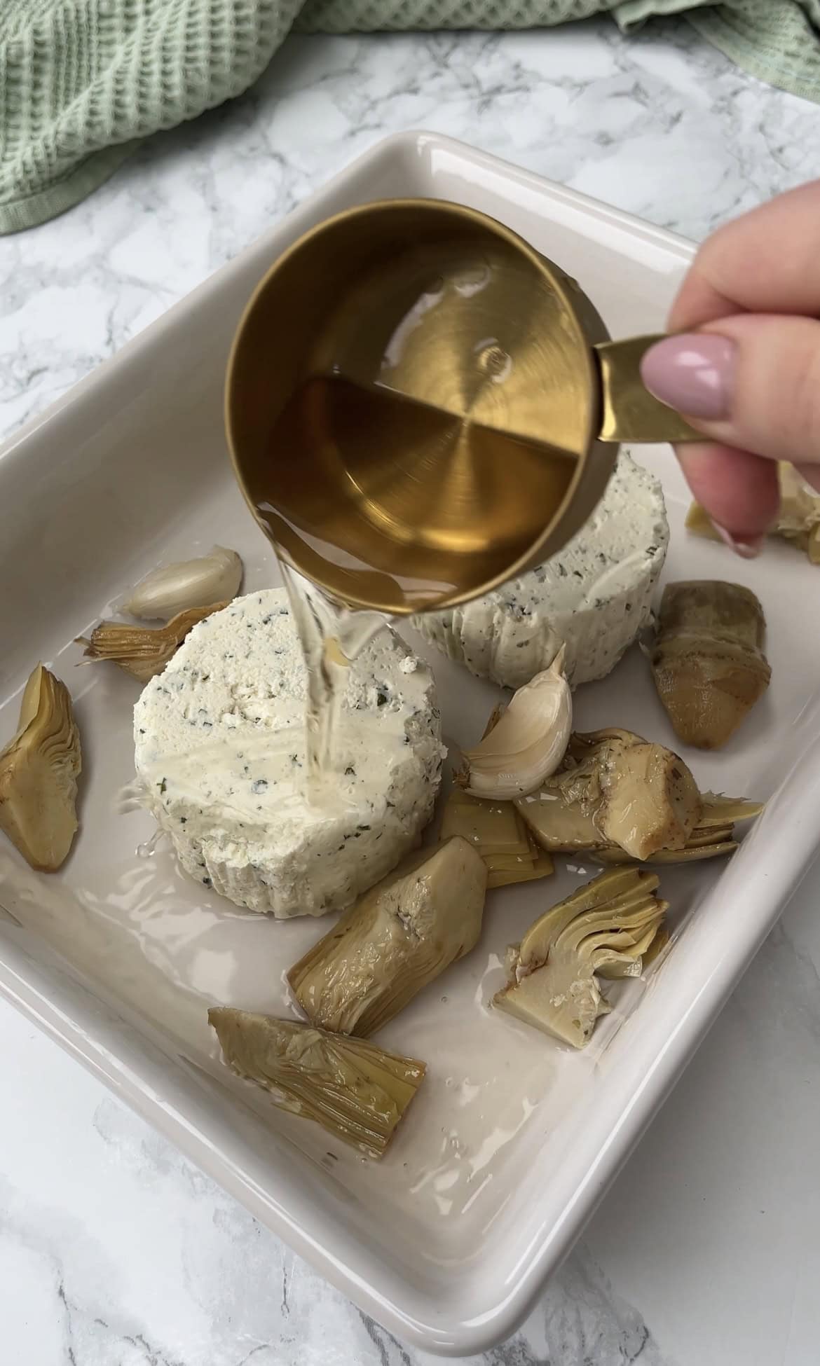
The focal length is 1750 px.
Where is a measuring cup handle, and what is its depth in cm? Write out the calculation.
Position in the image: (634, 396)
Edges: (604, 342), (657, 440)
Span in pixels = √((657 - 604)² + (440 - 342)²) = 111 px
Actual span ≈ 2.0 cm
Depth = focal length × actual span / span in pixels = 1750 × 2.0 / 111 = 31.5 cm
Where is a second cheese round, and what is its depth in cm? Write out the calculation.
Position in the image: (569, 595)
Edges: (473, 671), (664, 518)
Span in pixels = √((664 - 473)² + (671 - 518)²) = 245 px
Actual span ≈ 6.1 cm
Depth = focal length × actual span / span in pixels = 1750 × 6.1 / 245 = 43.6 cm
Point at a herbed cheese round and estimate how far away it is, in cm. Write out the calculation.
Position in the image: (260, 761)
Edges: (153, 679), (413, 846)
Span in pixels = √((413 - 153)² + (846 - 679)²) = 309 px
Actual span ≈ 7.2 cm
Depth = focal length × actual span / span in pixels = 1750 × 7.2 / 309 = 40.8 cm
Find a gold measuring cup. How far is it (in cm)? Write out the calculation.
Position in the image: (427, 405)
Edges: (226, 401), (697, 437)
Span in pixels = √((697 - 226)² + (437 - 401)²) = 472 px
Actual span ≈ 9.5 cm
Depth = focal length × actual span / span in pixels = 1750 × 9.5 / 472 = 35.2 cm
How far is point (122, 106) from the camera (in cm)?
54.7
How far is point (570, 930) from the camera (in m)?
0.396
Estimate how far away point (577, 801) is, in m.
0.413
